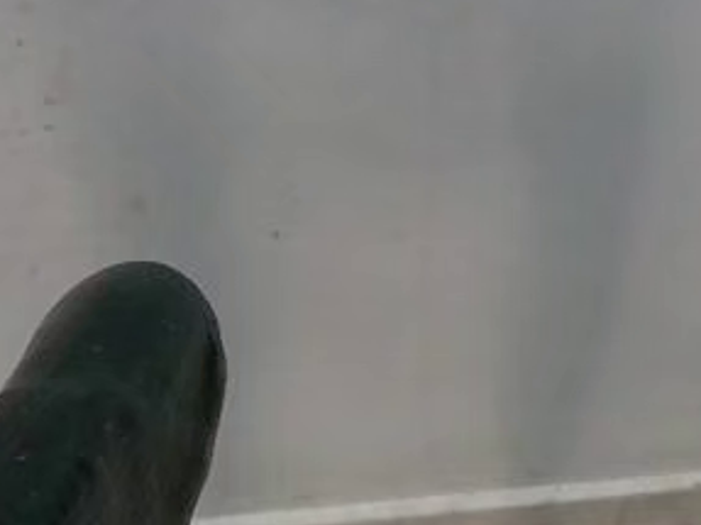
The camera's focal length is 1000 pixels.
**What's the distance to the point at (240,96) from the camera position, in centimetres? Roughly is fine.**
66 centimetres

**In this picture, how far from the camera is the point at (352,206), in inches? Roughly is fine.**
28 inches

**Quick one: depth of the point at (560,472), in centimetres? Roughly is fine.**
93 centimetres

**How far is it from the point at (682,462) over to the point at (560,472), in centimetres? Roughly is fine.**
12 centimetres

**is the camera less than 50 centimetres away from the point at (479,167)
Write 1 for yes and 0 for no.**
0

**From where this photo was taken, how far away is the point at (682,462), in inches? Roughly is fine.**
37 inches

